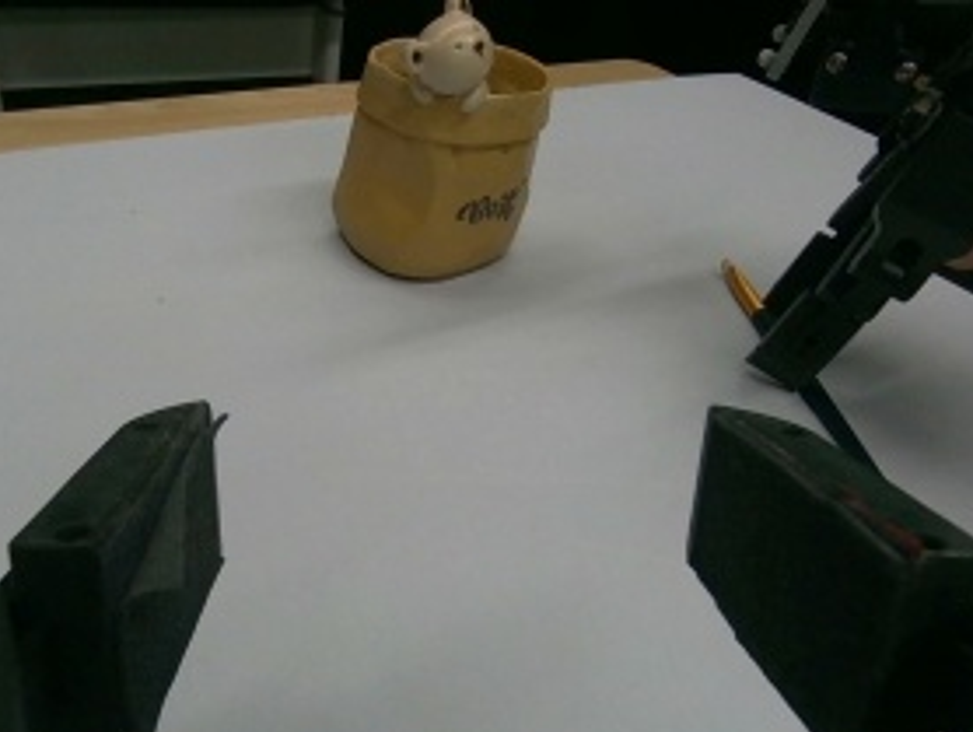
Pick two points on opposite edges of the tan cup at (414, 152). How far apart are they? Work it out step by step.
Actual size ≈ 7.4 cm
Edges: (350, 137), (527, 179)
Size in the image = √((527 − 350)² + (179 − 137)²) = 182 px
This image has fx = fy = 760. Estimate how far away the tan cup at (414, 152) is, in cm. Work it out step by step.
Depth = focal length × actual size ÷ size in the image = 760 × 7.4 ÷ 182 = 30.9 cm
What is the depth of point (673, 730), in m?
0.188
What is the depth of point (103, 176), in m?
0.361
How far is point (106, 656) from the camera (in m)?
0.070
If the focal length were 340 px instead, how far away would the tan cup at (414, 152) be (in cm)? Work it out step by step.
Depth = focal length × actual size ÷ size in the image = 340 × 7.4 ÷ 182 = 13.8 cm
